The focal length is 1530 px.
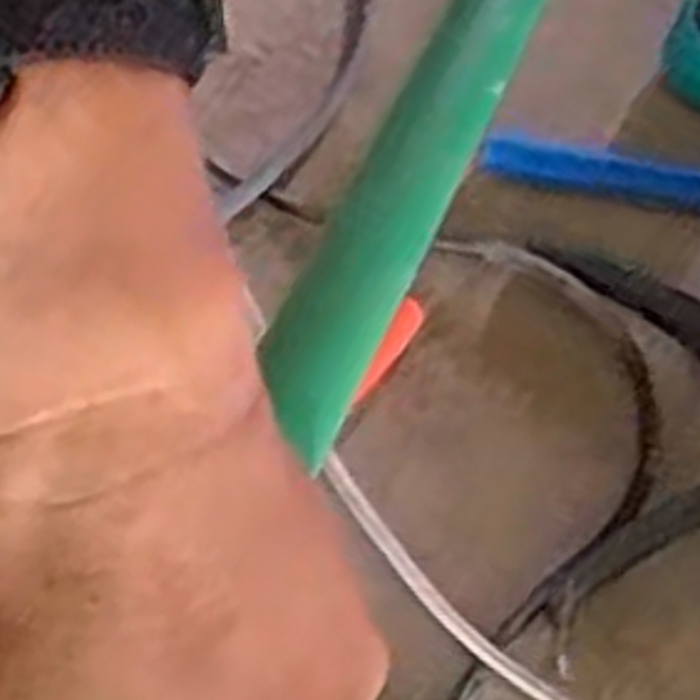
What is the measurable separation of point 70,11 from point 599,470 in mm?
398

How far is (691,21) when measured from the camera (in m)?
0.682

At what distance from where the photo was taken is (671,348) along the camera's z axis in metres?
0.622

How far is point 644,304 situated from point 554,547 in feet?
0.365

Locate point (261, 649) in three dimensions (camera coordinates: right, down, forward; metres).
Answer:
(-0.015, 0.051, 0.268)

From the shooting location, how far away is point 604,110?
2.377 feet

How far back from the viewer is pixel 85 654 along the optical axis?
25.3 centimetres

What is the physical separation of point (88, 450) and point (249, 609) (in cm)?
4.0

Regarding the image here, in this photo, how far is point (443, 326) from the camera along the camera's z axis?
25.35 inches

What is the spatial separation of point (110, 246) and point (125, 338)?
0.61 inches

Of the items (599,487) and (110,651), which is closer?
(110,651)

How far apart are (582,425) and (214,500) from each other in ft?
1.209

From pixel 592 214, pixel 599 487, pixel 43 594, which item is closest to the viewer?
pixel 43 594

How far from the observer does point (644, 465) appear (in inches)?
23.67

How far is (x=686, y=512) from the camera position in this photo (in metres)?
0.583

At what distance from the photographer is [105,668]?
0.832 feet

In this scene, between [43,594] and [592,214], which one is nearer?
[43,594]

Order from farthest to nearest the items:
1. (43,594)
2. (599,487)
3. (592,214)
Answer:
(592,214) > (599,487) > (43,594)

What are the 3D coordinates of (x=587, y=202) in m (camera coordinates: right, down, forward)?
(0.106, -0.066, 0.678)

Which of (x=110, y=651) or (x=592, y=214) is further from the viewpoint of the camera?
(x=592, y=214)

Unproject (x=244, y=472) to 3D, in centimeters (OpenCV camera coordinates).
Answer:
(-1.8, 2.2, 27.4)

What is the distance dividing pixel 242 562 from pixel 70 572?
30mm

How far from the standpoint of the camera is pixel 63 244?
0.252m
